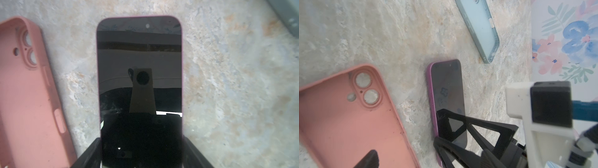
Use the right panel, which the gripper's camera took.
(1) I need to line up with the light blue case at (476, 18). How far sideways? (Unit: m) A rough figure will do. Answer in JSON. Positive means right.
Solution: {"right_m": 0.10}
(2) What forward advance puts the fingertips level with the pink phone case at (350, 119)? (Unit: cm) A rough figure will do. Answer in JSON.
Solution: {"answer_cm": 4}
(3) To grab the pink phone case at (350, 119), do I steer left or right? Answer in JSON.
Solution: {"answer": "left"}
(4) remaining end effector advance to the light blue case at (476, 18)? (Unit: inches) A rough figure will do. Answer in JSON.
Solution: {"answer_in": 9}
